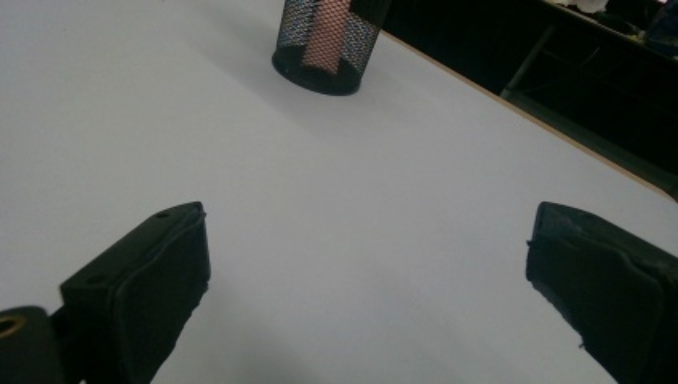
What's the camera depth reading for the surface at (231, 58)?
Approximately 29.2 cm
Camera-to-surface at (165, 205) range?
Approximately 16.5 cm
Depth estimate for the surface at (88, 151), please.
Approximately 17.3 cm
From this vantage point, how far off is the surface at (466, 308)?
Approximately 18.1 cm
